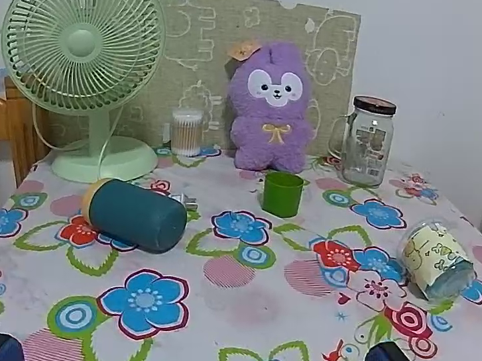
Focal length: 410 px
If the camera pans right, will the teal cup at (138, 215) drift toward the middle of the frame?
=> No
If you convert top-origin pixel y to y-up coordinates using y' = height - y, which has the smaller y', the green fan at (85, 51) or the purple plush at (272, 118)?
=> The purple plush
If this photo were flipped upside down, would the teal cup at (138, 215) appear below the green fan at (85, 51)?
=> No
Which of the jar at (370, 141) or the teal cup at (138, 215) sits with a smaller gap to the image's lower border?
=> The teal cup
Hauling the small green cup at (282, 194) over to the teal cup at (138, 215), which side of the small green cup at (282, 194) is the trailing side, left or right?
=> Right
